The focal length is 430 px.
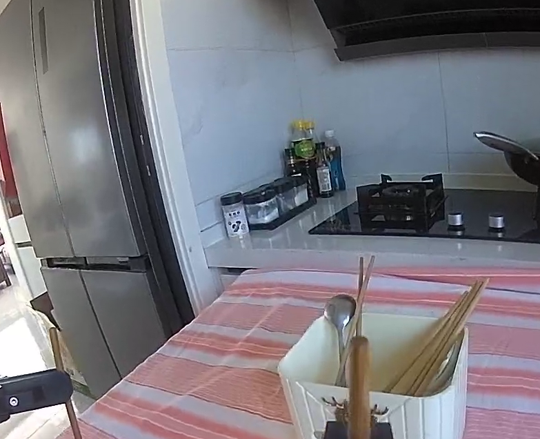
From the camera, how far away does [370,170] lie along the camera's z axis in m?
1.377

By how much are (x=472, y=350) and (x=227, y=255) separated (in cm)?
65.0

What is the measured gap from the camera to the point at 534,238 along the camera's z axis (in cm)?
71.0

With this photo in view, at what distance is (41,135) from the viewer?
4.264 feet

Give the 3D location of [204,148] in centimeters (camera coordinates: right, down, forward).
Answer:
(-16.9, -18.5, 106.7)

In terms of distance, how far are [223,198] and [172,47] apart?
0.404 metres

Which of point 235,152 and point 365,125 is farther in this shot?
point 365,125

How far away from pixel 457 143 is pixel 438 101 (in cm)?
14.5

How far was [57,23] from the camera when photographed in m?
1.096

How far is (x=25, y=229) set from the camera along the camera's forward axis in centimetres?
236.0

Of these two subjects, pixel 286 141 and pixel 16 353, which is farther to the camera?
pixel 16 353

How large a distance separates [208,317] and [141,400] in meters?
0.249

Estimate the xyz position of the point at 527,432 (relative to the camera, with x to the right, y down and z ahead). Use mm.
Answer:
(266, 215, 340)

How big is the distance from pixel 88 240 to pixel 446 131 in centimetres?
115.9

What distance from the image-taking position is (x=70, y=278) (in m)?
1.465

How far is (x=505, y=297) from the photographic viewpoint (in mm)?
609

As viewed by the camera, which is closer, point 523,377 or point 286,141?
point 523,377

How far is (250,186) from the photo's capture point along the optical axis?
1218 mm

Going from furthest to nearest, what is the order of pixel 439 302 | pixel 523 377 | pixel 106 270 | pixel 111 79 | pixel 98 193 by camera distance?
pixel 106 270
pixel 98 193
pixel 111 79
pixel 439 302
pixel 523 377

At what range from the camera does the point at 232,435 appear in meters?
0.459

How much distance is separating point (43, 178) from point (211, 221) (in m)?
0.750

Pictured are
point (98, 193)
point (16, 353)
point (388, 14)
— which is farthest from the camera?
point (16, 353)

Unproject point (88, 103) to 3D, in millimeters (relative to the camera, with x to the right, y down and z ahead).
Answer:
(-511, -342, 1084)
